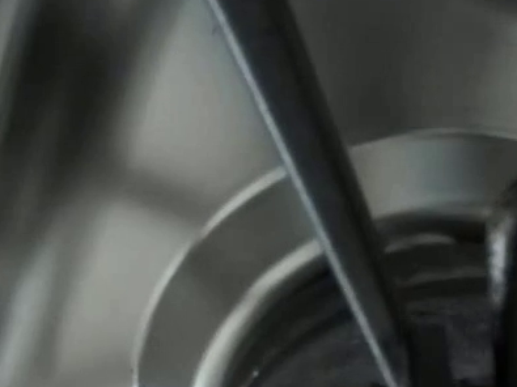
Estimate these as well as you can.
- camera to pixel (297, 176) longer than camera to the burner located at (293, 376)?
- no
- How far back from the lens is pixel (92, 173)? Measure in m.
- about 0.222 m
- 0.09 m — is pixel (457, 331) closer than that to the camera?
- no
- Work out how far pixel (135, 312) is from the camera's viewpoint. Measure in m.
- about 0.243 m
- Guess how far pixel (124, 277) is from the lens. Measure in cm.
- about 23.7 cm
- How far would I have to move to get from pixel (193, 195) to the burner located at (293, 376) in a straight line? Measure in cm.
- about 5.0 cm
